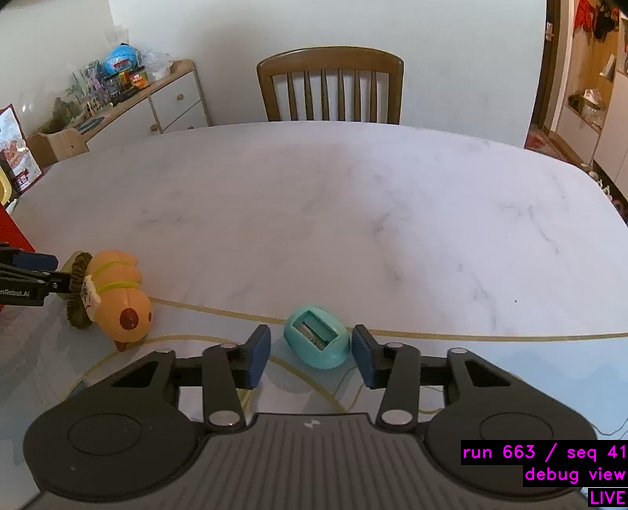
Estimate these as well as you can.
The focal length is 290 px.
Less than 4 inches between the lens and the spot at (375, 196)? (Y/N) N.
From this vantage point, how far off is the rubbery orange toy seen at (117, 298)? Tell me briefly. The depth is 6.1 inches.
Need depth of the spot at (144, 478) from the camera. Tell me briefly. Roughly 1.4 inches from the viewpoint.
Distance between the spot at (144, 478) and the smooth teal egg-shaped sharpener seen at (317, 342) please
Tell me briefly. That's roughly 4.7 inches.
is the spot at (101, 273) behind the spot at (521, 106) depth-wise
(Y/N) N.
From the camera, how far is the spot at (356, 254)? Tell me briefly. I'd estimate 8.3 inches.
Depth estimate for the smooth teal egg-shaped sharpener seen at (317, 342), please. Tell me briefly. Depth: 5.9 inches.
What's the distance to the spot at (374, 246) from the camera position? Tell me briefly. I'd estimate 8.4 inches.
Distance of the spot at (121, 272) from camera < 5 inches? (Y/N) N.
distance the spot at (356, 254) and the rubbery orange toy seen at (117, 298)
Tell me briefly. Around 6.6 inches, point to point.
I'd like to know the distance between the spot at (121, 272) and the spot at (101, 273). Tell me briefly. Approximately 0.6 inches.
